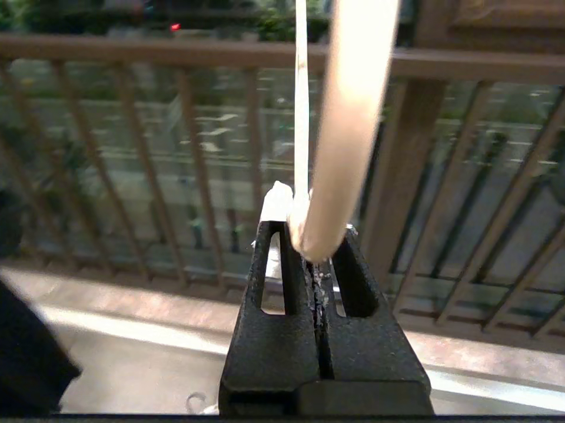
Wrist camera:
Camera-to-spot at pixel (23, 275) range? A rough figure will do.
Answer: 1259 mm
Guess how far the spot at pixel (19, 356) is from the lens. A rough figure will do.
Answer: 658 mm
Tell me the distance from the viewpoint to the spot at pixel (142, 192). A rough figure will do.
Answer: 972 mm
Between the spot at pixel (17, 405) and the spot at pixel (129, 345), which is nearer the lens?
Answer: the spot at pixel (17, 405)
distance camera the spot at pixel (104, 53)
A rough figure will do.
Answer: 593 mm
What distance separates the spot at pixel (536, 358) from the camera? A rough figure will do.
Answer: 1004 mm
